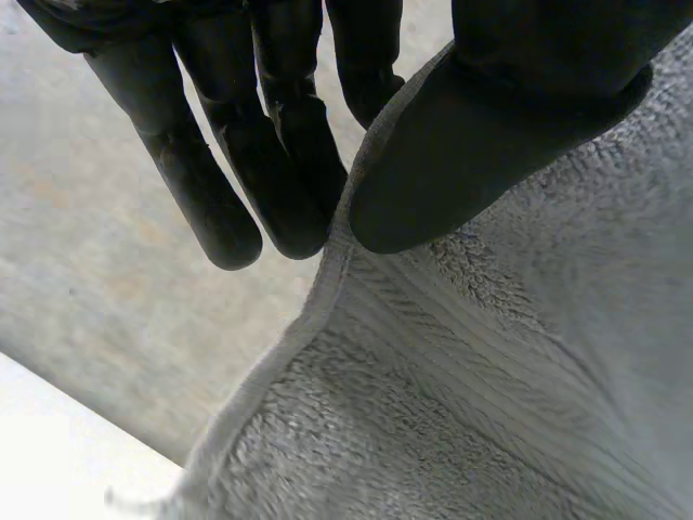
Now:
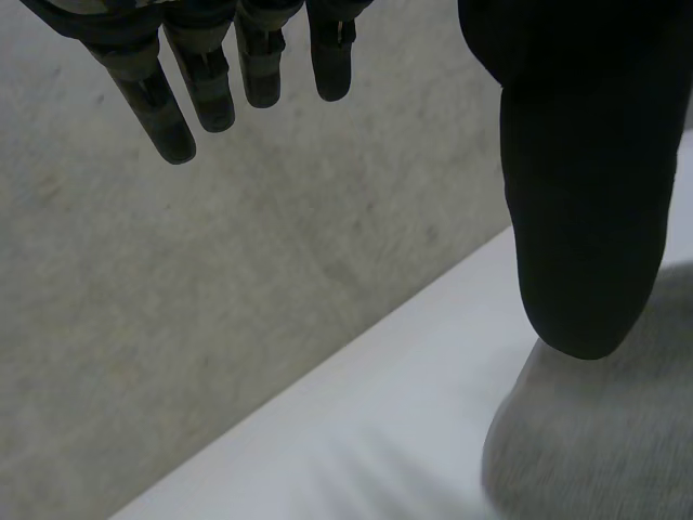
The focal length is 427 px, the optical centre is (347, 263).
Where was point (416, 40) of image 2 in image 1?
out of view
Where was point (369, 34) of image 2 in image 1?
out of view
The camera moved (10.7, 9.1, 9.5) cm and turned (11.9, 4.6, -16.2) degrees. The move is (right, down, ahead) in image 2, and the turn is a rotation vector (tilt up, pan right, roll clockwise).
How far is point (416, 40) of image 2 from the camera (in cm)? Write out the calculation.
Same point in image 1: out of view, so can't triangulate
Depth ≈ 75.3 cm
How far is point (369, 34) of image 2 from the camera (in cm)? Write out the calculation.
Same point in image 1: out of view, so can't triangulate
Depth ≈ 72.3 cm
